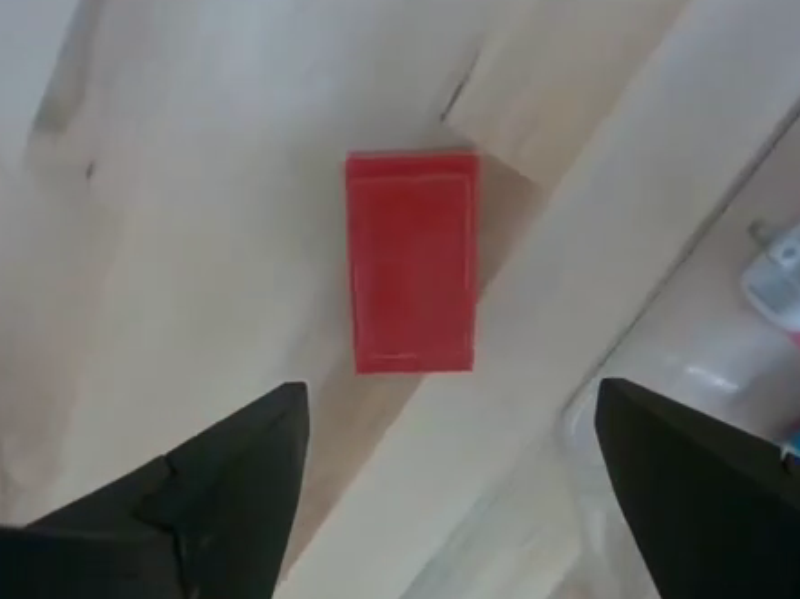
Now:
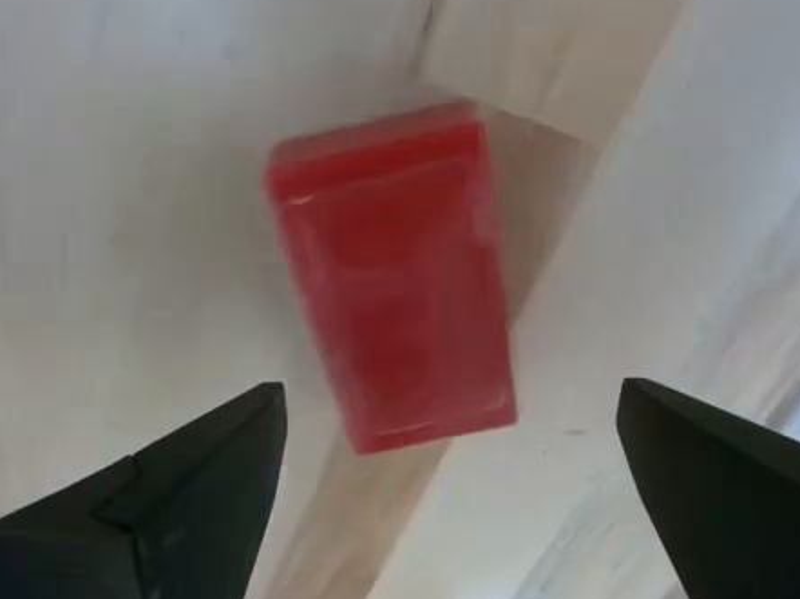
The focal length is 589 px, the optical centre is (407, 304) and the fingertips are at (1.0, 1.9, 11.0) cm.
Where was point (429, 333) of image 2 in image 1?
[423, 290]
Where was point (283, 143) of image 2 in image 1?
[352, 152]
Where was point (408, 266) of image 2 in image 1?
[419, 241]
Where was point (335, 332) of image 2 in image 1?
[363, 275]
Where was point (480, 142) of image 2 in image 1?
[476, 169]
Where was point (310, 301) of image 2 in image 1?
[352, 251]
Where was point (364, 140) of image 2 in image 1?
[406, 155]
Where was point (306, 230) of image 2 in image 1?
[362, 203]
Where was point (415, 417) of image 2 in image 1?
[403, 350]
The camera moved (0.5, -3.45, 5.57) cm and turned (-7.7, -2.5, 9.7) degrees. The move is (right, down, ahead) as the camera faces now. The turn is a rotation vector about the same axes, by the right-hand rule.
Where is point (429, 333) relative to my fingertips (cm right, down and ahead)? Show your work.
In image 1: (423, 290)
Lens distortion: small
Without the rotation = (423, 290) rotated by (7.7, 2.5, -9.7) degrees = (440, 206)
Parallax in y = 206 - 333 = -127 px
Pixels from centre = 206 - 304 = -98 px
Depth = (focal length · move down - pixels from centre · move ahead) / parallax = (589 · (-3.45) - (-98) · 5.57) / (-127) = (-2032.05 - (-545.86)) / (-127) = -1486.19 / (-127) = 11.7 cm
Right of the camera = (x - centre x) · depth / focal length = (429 - 407) · 11.7 / 589 = 0.4 cm
Down from the camera = (y - centre y) · depth / focal length = (333 - 304) · 11.7 / 589 = 0.6 cm
From the fingertips = (right, down, depth) - fingertips = (0.4, 0.6, 11.7) - (1.0, 1.9, 11.0) = (-0.6, -1.3, 0.7) cm
Between the fingers? maybe
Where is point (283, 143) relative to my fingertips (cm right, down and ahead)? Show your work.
In image 1: (352, 152)
Lens distortion: small
Without the rotation = (352, 152) rotated by (7.7, 2.5, -9.7) degrees = (343, 75)
Parallax in y = 75 - 143 = -68 px
Pixels from centre = 75 - 304 = -229 px
Depth = (focal length · move down - pixels from centre · move ahead) / parallax = (589 · (-3.45) - (-229) · 5.57) / (-68) = (-2032.05 - (-1275.53)) / (-68) = -756.52 / (-68) = 11.1 cm
Right of the camera = (x - centre x) · depth / focal length = (283 - 407) · 11.1 / 589 = -2.3 cm
Down from the camera = (y - centre y) · depth / focal length = (143 - 304) · 11.1 / 589 = -3.0 cm
From the fingertips = (right, down, depth) - fingertips = (-2.3, -3.0, 11.1) - (1.0, 1.9, 11.0) = (-3.3, -4.9, 0.1) cm
Between the fingers? no
